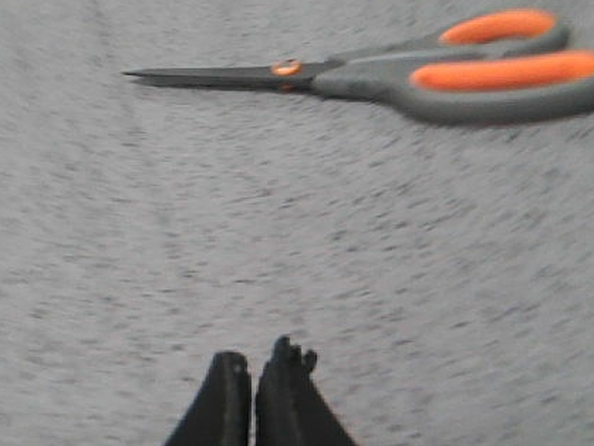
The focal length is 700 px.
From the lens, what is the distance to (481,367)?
166 millimetres

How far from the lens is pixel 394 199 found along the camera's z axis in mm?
221

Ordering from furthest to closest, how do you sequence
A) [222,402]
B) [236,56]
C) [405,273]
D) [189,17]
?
[189,17] > [236,56] > [405,273] > [222,402]

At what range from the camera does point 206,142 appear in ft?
0.875

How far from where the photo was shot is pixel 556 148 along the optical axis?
231mm

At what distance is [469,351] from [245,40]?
220 millimetres

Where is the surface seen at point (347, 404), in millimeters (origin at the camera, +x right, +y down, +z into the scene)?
(11, 42, 164)

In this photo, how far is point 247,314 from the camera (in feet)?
0.624

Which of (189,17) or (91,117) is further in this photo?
(189,17)

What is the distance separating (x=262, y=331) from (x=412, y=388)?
0.138 ft

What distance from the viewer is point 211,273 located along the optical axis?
206mm

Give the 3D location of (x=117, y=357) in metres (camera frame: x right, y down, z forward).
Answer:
(-0.048, 0.036, 0.184)

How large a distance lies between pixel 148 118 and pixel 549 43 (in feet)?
0.533

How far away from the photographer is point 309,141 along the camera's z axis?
0.842 ft

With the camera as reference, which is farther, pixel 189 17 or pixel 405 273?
pixel 189 17

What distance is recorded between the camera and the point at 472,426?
15.4 centimetres

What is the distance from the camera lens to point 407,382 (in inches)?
6.52

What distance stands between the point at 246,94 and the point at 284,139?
0.045 meters

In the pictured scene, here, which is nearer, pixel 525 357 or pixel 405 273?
pixel 525 357

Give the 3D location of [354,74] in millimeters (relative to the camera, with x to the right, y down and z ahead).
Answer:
(22, -58, 271)

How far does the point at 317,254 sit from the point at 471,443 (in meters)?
0.072

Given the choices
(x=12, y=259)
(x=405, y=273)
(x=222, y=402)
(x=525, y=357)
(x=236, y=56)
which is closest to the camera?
(x=222, y=402)

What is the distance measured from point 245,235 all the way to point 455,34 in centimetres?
13.9
